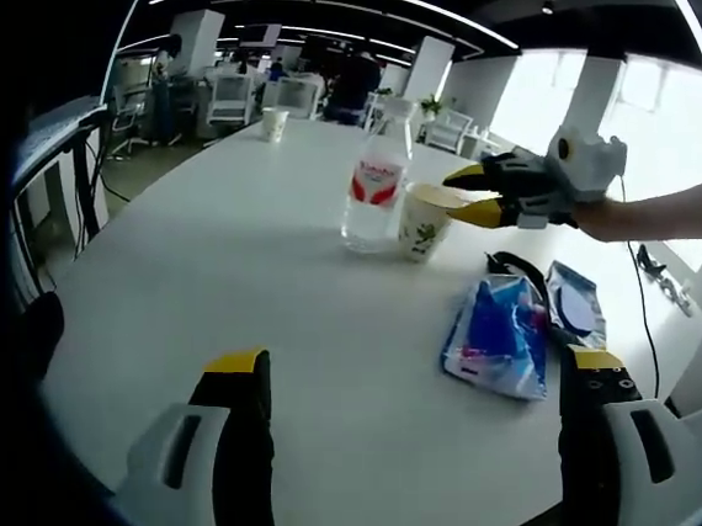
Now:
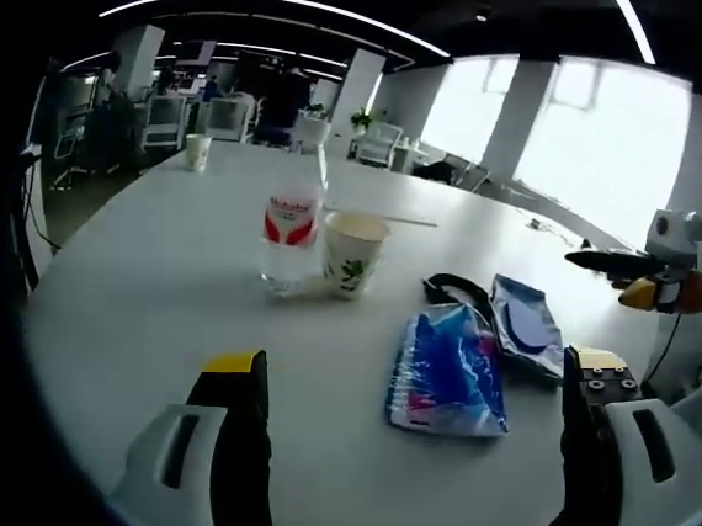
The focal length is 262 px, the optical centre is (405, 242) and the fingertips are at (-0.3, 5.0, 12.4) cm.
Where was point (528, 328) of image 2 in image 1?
[577, 312]
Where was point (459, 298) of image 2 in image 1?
[518, 274]
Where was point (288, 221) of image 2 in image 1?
[375, 182]
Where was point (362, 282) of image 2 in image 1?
[432, 247]
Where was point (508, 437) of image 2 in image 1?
[545, 401]
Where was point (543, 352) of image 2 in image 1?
[587, 337]
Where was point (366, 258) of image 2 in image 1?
[439, 223]
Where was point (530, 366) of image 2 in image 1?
[574, 343]
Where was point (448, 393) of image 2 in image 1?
[499, 349]
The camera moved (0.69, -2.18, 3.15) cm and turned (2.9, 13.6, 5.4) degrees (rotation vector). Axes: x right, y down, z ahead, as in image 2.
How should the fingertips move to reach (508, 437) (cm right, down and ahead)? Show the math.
In image 1: (545, 401)
Lens distortion: too large to triangulate
Depth ≈ 16.7 cm
Right of the camera ≈ 8.9 cm
Down from the camera ≈ 17.1 cm
Offset = (right, down, depth) - fingertips = (8.9, 17.1, 16.7) - (-0.3, 5.0, 12.4) = (9.2, 12.1, 4.3) cm
Is that point where the fingertips would close? no
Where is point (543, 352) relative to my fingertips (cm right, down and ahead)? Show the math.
In image 1: (587, 337)
Lens distortion: too large to triangulate
Depth ≈ 28.2 cm
Right of the camera ≈ 17.8 cm
Down from the camera ≈ 14.3 cm
Offset = (right, down, depth) - fingertips = (17.8, 14.3, 28.2) - (-0.3, 5.0, 12.4) = (18.1, 9.3, 15.8) cm
Is that point where the fingertips would close? no
